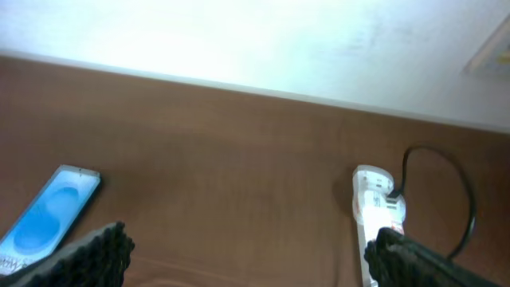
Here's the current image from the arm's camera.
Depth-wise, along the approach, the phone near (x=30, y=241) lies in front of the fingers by 19 cm.
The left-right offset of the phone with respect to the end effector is 30 cm left.
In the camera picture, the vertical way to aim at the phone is down.
